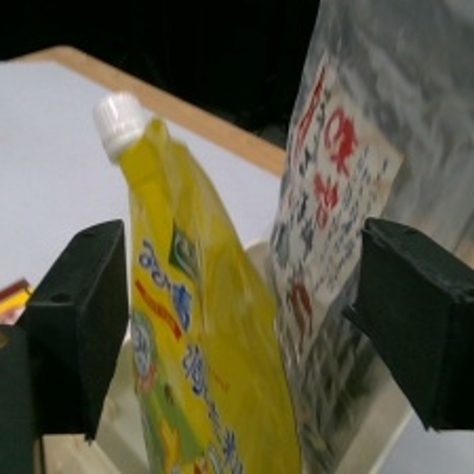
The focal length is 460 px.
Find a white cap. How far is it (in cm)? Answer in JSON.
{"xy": [119, 114], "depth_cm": 17.7}
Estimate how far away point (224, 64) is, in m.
1.755
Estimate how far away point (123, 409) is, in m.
0.284
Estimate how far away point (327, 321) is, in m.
0.191
